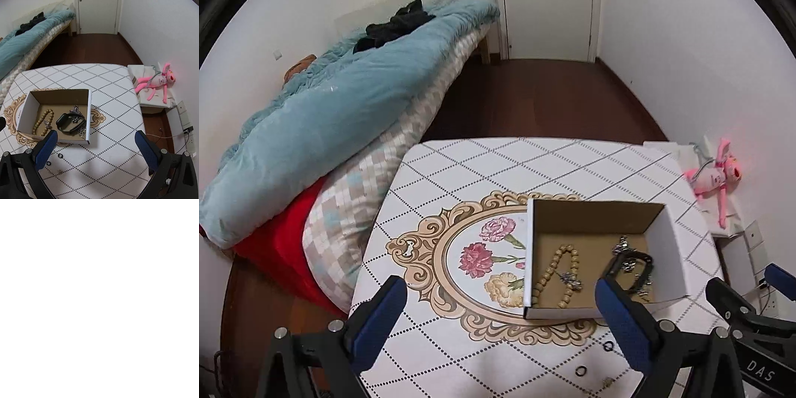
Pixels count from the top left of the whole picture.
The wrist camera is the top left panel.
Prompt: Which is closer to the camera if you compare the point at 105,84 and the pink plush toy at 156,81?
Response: Looks like the point at 105,84.

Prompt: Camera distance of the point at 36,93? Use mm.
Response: Approximately 219mm.

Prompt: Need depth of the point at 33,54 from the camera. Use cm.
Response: Roughly 51.1cm.

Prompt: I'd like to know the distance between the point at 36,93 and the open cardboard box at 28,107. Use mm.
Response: ~46mm

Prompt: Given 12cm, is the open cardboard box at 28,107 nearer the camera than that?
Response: No.

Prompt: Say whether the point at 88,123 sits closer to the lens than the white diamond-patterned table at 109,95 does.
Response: Yes.

